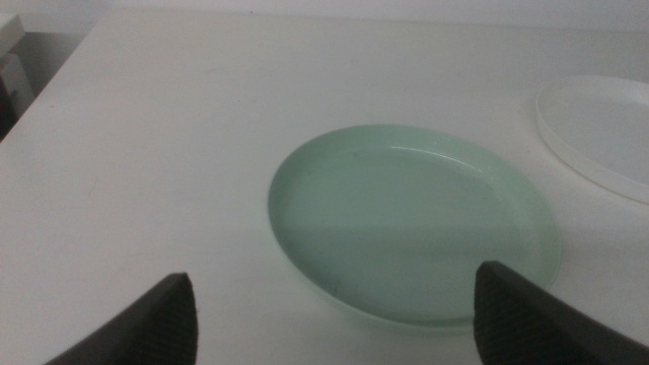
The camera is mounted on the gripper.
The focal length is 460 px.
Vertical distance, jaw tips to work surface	11.3 cm.
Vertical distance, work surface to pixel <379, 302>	0.0 cm.
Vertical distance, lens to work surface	20.9 cm.
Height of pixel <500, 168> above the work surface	1.5 cm.
